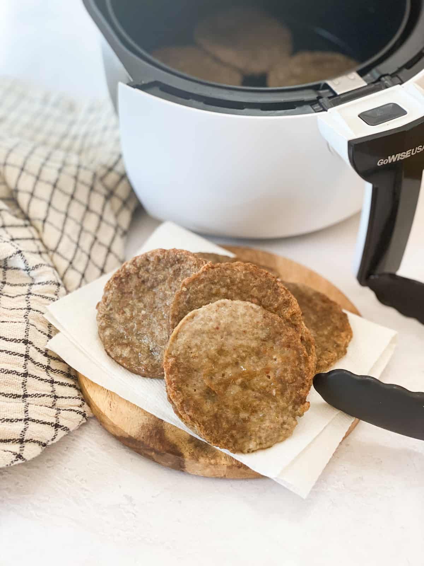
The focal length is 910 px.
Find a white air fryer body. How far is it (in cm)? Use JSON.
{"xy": [233, 169], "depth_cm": 66.9}
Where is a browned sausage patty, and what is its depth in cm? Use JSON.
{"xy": [237, 375], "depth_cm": 58.9}
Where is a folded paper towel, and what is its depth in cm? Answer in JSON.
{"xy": [153, 395], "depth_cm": 61.7}
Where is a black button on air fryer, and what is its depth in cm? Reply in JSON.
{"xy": [382, 114], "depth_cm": 60.4}
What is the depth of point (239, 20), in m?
0.785
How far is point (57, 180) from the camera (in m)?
0.760
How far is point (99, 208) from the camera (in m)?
0.771
